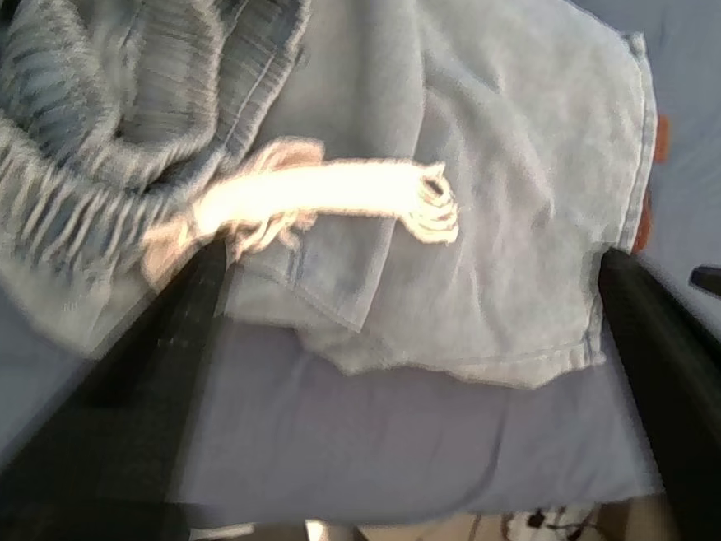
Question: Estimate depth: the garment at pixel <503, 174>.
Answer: 35.8 centimeters

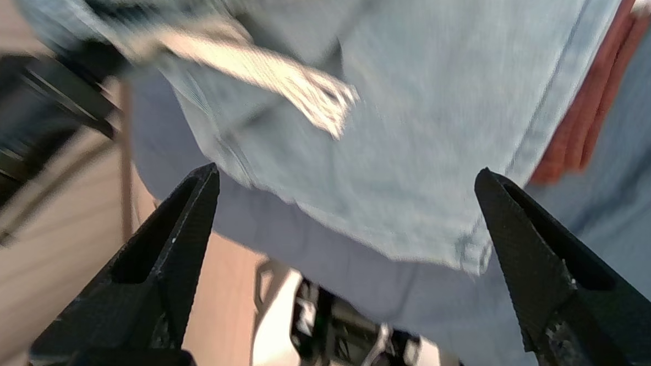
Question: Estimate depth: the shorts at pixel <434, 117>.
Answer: 26.7 centimeters

